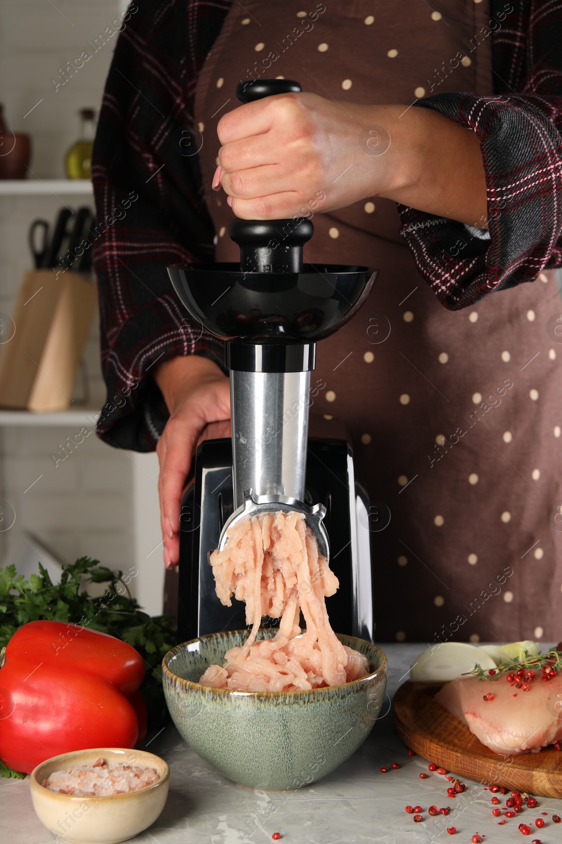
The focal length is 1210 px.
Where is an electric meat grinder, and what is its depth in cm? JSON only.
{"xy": [273, 413], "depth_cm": 82.2}
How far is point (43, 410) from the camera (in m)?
2.054
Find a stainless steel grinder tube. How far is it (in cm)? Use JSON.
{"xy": [269, 417], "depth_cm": 82.2}
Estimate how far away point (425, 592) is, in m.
1.188
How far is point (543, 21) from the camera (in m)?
1.086
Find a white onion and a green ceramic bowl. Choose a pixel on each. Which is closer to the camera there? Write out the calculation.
White onion: pixel (449, 662), depth ~ 96.5 cm
Green ceramic bowl: pixel (269, 717), depth ~ 78.5 cm
Comparison: 78.5 < 96.5
Closer: green ceramic bowl
